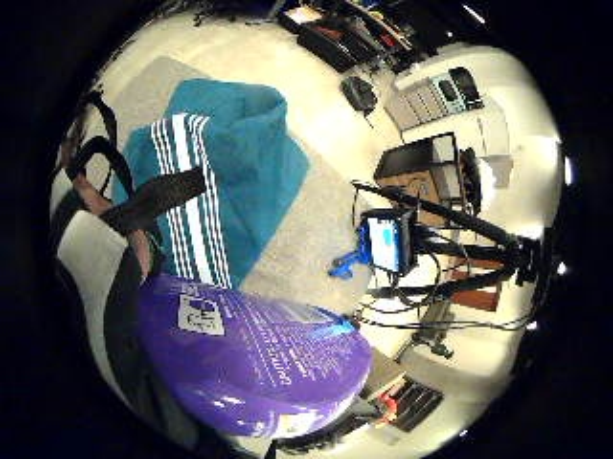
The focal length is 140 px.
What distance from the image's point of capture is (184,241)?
13.3 centimetres

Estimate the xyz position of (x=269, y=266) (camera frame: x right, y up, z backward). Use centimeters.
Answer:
(-6.7, -7.4, -22.1)

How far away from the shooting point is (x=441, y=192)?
84.5 cm

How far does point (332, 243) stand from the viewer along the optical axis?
0.28 metres

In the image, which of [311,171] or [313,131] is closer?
[311,171]

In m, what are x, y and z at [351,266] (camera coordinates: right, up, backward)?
(0.091, -0.103, -0.310)

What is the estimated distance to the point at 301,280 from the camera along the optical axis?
252 millimetres

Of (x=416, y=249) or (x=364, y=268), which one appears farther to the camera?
(x=364, y=268)

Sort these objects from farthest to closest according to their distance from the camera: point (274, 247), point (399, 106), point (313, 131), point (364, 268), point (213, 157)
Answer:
1. point (399, 106)
2. point (313, 131)
3. point (364, 268)
4. point (274, 247)
5. point (213, 157)

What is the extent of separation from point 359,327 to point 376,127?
63.68 inches

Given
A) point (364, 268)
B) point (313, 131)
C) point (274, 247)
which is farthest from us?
point (313, 131)

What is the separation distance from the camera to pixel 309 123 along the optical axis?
87.9 cm

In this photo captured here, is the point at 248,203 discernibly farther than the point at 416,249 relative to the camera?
No

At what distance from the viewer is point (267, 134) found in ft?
0.42

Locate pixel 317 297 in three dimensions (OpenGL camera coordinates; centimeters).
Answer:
(1.2, -15.3, -26.9)

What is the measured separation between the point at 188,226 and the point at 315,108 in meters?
1.15

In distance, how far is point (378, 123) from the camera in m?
1.23

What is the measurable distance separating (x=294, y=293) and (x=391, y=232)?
0.21 meters

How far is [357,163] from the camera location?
108.8cm

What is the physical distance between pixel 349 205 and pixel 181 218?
0.951ft

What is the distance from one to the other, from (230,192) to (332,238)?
7.93 inches

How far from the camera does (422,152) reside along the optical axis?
0.89 meters
